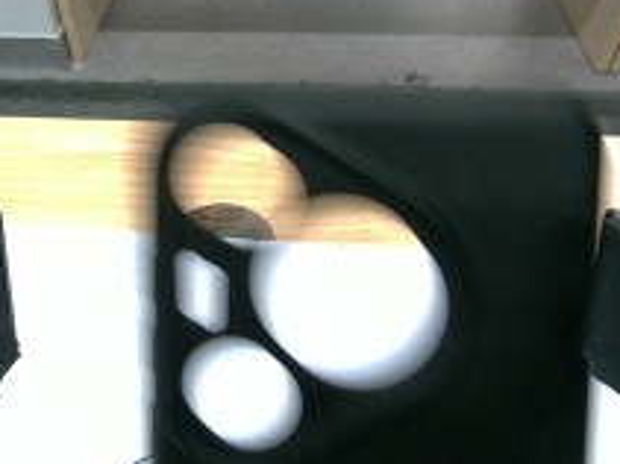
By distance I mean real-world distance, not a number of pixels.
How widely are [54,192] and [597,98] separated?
132.1 centimetres

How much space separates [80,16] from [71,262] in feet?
4.31

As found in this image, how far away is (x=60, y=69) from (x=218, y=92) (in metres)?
0.39

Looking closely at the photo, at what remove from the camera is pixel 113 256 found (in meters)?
0.25

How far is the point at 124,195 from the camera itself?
30.0 cm

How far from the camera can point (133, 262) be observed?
252mm

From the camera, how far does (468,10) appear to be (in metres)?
1.59

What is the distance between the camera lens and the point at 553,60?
1467mm

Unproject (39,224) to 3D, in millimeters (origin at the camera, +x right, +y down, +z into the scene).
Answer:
(-122, -3, 276)

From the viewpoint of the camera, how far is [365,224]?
276 millimetres

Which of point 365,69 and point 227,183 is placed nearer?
point 227,183

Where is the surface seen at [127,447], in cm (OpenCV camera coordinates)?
(-5.8, 6.9, 20.1)

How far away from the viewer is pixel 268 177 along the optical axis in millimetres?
309

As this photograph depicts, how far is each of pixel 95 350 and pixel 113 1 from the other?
1581 mm

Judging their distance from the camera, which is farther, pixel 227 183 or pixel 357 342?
pixel 227 183

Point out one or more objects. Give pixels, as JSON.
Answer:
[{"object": "black phone case", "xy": [374, 345]}]

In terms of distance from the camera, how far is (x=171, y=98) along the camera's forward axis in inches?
52.59

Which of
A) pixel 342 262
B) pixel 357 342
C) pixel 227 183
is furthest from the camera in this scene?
pixel 227 183
